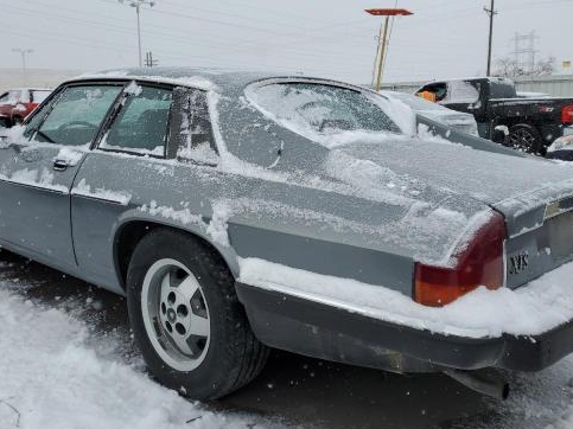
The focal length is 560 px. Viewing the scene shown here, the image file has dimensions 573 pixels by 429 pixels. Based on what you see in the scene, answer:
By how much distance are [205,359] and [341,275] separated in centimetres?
80

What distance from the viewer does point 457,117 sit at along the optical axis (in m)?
7.62

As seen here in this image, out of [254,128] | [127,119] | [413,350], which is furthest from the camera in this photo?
[127,119]

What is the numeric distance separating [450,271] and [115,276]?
5.55ft

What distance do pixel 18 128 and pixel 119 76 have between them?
41.5 inches

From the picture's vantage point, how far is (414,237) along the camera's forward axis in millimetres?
1802

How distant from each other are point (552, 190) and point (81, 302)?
284 cm

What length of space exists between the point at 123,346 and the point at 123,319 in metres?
0.40

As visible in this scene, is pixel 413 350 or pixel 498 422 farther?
pixel 498 422

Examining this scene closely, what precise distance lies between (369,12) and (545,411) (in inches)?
401

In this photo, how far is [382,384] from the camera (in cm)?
271

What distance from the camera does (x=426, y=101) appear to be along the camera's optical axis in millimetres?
8445

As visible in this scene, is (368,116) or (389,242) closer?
(389,242)

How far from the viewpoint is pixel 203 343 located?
2.54 metres

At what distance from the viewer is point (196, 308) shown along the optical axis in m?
2.46

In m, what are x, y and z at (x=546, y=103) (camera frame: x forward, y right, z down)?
(10.49, 4.86, -2.08)

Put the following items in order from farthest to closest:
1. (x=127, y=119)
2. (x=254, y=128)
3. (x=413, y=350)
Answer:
(x=127, y=119), (x=254, y=128), (x=413, y=350)

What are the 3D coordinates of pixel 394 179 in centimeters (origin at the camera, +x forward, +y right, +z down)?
(201, 39, -13)

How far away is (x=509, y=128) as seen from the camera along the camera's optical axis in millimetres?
10967

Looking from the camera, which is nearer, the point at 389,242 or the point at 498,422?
the point at 389,242

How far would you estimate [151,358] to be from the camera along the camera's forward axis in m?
2.64

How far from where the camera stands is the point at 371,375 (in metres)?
2.81

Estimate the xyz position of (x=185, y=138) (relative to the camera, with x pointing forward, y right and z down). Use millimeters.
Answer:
(2504, -454, -345)
